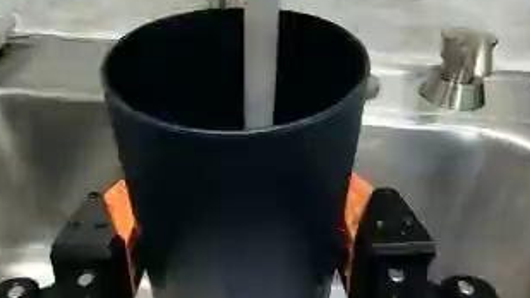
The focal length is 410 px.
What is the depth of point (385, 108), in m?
0.353
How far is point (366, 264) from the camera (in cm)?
12.7
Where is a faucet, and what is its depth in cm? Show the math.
Location: (451, 84)
Opposite edges: (449, 109), (467, 29)
Apparent size = sqrt((467 - 449)^2 + (109 - 29)^2) = 82 px
True size ≈ 6.8 cm
Depth = focal length * true size / apparent size = 410 * 6.8 / 82 = 34.0 cm
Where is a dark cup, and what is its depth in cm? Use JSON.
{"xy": [239, 208], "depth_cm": 9.8}
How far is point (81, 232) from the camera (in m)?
0.126
